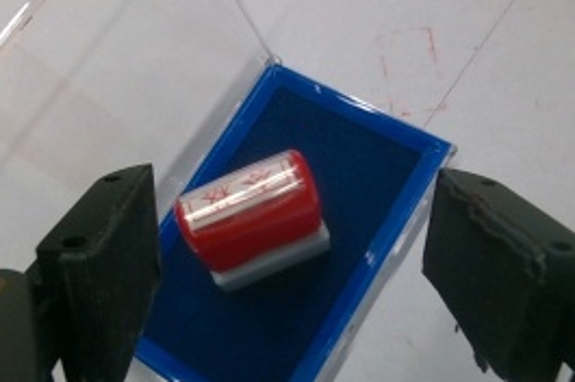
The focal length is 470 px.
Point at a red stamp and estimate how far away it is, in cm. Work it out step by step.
Location: (254, 215)
Endpoints: (190, 249), (318, 195)
Size in the image = sqrt((318 - 190)**2 + (249 - 195)**2) = 139 px
Physical size ~ 3.9 cm
Distance from the camera = focal length * physical size / size in the image = 470 * 3.9 / 139 = 13.2 cm
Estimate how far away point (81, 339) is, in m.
0.079
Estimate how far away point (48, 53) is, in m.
0.237
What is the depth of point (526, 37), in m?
0.204
